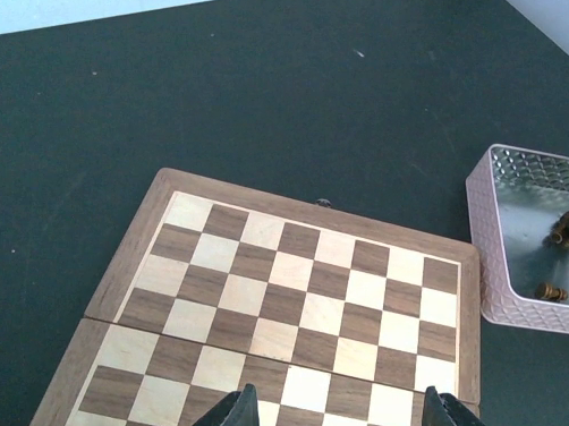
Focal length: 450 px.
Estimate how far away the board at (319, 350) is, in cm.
32.1
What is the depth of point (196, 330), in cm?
31.3
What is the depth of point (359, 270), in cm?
36.4
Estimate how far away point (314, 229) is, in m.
0.375
